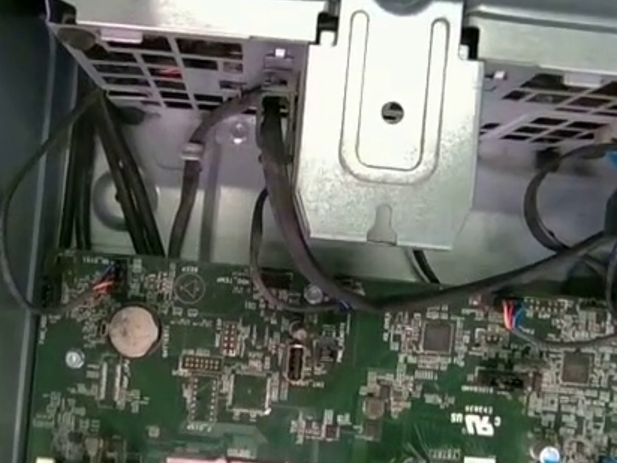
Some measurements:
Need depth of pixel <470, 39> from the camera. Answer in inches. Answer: I'd say 6.9 inches.
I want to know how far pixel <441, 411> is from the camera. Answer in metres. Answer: It's 0.246 metres away.
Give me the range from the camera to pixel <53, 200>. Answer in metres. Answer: Estimated at 0.241 metres.
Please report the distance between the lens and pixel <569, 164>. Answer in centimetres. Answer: I'd say 27.4 centimetres.
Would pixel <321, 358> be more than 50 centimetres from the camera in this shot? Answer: Nope
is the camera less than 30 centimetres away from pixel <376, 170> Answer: Yep
